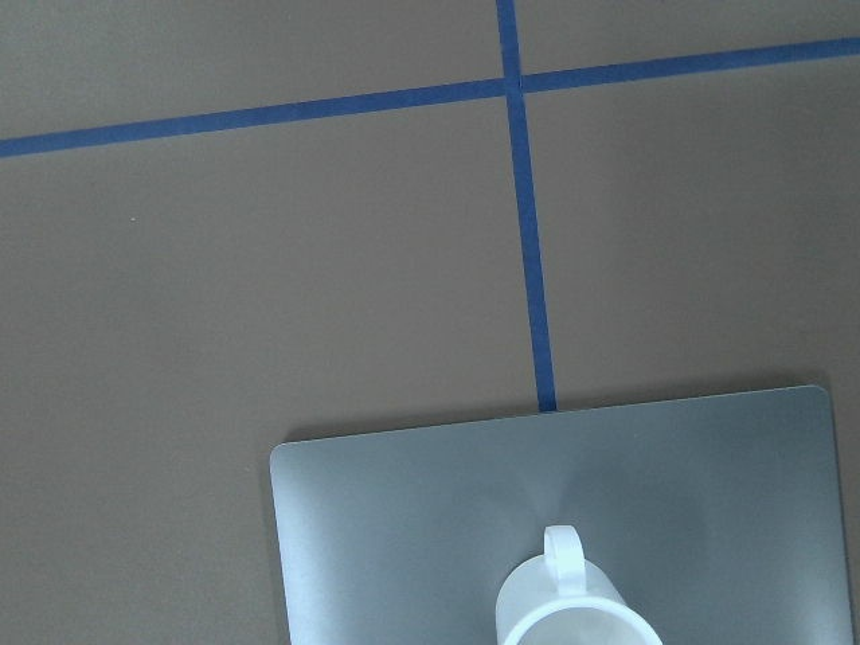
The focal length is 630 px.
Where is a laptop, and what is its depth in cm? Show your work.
Location: (403, 538)
Edges: (281, 566), (840, 513)
Span in pixels = √((840 − 281)² + (566 − 513)²) = 562 px
Real span ≈ 30.1 cm
Depth = focal length × real span / span in pixels = 630 × 30.1 / 562 = 33.7 cm
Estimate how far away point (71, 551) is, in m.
0.352
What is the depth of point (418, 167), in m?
0.342
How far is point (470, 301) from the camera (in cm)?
34.3
